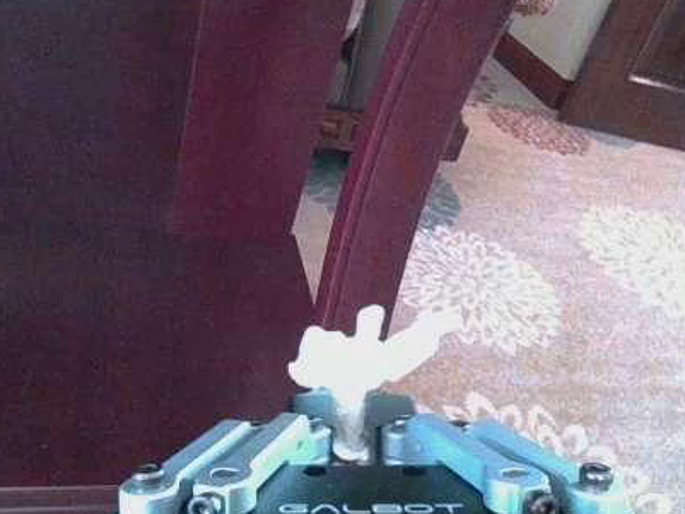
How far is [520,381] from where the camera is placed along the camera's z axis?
40.02 inches

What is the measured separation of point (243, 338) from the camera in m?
0.824

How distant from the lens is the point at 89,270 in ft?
2.746

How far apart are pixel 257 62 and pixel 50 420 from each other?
48.2 cm

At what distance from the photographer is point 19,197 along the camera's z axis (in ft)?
2.771

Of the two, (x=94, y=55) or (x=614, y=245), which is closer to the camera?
(x=94, y=55)

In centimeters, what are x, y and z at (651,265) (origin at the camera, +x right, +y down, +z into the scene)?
(64.4, 1.8, 141.8)

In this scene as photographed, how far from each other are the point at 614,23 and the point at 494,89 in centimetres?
38.8

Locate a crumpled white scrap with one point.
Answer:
(349,352)

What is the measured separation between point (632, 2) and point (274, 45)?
1381 mm

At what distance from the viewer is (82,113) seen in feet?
2.679

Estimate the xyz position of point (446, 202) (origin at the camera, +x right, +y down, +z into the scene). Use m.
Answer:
(0.217, -0.115, 1.415)

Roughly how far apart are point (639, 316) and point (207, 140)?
856 mm

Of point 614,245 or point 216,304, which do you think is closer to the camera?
point 216,304

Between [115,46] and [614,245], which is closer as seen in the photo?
[115,46]

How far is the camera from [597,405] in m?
1.018

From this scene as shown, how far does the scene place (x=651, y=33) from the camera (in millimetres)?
1862

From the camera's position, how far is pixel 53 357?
0.723 m
